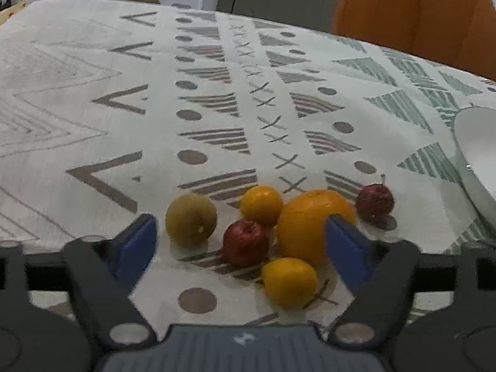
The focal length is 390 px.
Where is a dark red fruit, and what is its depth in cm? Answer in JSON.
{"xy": [374, 202], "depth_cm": 22.8}
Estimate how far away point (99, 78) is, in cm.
29.6
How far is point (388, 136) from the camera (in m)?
0.312
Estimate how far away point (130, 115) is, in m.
0.263
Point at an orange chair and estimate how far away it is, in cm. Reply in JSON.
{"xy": [418, 2], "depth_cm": 74.1}
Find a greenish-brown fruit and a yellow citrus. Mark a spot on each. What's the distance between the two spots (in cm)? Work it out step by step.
Greenish-brown fruit: pixel (190, 219), depth ≈ 18.5 cm
Yellow citrus: pixel (290, 282), depth ≈ 17.2 cm
Difference across the image ≈ 5.6 cm
Depth difference = 18.5 - 17.2 = 1.3 cm
Straight-line distance = √(difference across the image² + depth difference²) = √(5.6² + 1.3²) = 5.7 cm
